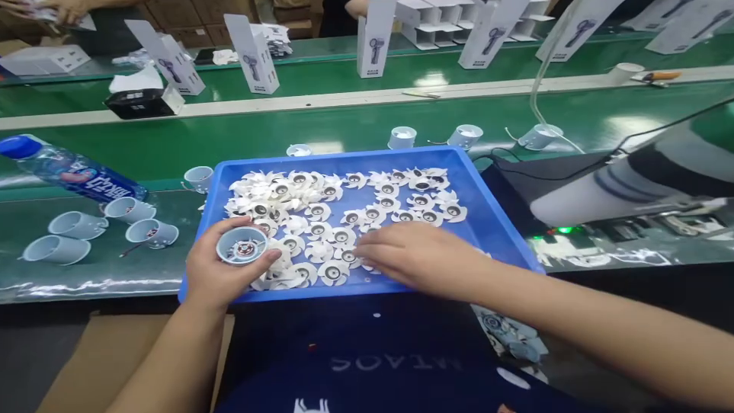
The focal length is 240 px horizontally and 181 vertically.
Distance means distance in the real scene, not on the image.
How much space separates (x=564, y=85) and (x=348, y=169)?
2.556ft

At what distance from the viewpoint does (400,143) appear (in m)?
0.53

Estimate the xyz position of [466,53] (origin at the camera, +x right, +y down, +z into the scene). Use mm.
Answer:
(318, -651, 762)

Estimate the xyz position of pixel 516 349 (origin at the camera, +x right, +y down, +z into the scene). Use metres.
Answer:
(0.492, 0.628, 0.987)

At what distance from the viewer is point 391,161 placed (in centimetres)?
48.5

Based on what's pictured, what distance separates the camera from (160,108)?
21.94 inches

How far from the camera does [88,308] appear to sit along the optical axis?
1.50 metres

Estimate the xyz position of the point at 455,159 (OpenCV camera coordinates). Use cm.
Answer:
(15.4, -11.4, 45.1)

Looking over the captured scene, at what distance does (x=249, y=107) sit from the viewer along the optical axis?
61.1 cm

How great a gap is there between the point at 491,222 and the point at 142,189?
643mm

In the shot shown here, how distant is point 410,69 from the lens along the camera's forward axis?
44.46 inches

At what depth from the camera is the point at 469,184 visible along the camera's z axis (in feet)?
1.42

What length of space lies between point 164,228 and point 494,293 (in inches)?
18.70

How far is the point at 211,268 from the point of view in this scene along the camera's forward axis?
0.23m

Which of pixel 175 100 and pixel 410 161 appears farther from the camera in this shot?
pixel 175 100

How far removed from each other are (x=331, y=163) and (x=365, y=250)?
27.3 centimetres

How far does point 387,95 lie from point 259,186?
1.756ft

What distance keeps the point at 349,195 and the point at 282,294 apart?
0.24m

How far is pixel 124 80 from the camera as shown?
514 mm
